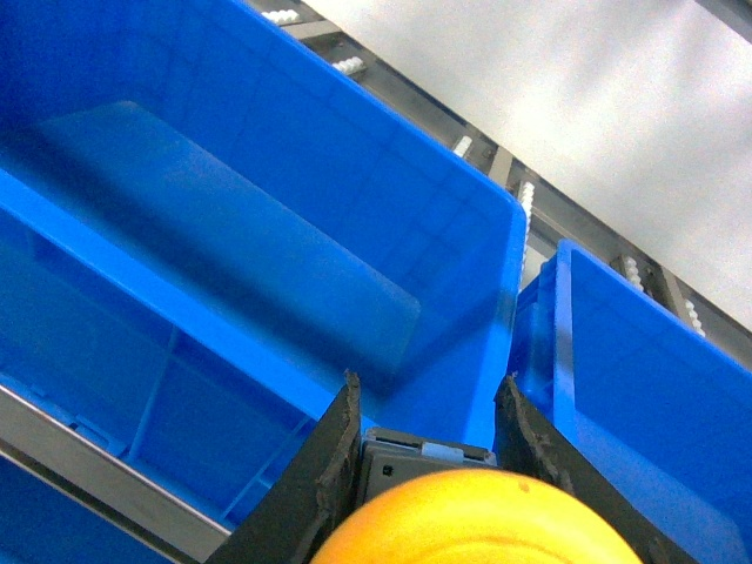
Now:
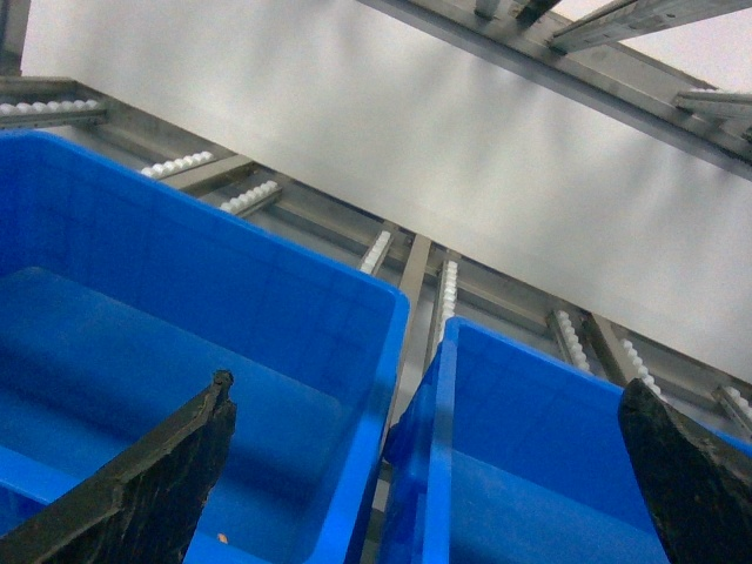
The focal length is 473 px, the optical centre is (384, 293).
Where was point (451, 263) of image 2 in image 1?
[528, 185]
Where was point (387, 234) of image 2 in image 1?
[468, 140]
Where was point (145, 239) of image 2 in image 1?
[253, 91]
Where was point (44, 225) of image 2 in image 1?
[147, 55]
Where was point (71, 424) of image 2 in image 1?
[167, 271]
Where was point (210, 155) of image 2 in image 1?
[297, 16]
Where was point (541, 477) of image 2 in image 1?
[599, 415]
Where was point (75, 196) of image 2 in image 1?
[186, 28]
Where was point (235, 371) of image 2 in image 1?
[322, 251]
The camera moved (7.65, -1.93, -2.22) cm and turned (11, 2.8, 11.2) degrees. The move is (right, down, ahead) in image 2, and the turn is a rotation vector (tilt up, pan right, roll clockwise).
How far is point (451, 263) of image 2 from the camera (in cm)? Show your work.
Same point in image 1: (528, 185)
Lens distortion: small
Corrected for the turn = (528, 185) rotated by (-11, -2.8, -11.2) degrees = (485, 255)
Parallax in x = 485 - 451 = 34 px
Pixels from centre = 485 - 384 = 101 px
Depth = (focal length * move right - pixels from centre * move ahead) / parallax = (473 * 7.65 - 101 * (-2.22)) / 34 = (3618.45 - (-224.22)) / 34 = 3842.67 / 34 = 113.0 cm
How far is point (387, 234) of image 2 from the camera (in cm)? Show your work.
Same point in image 1: (468, 140)
Lens distortion: small
Corrected for the turn = (468, 140) rotated by (-11, -2.8, -11.2) degrees = (420, 225)
Parallax in x = 420 - 387 = 33 px
Pixels from centre = 420 - 384 = 36 px
Depth = (focal length * move right - pixels from centre * move ahead) / parallax = (473 * 7.65 - 36 * (-2.22)) / 33 = (3618.45 - (-79.92)) / 33 = 3698.37 / 33 = 112.1 cm
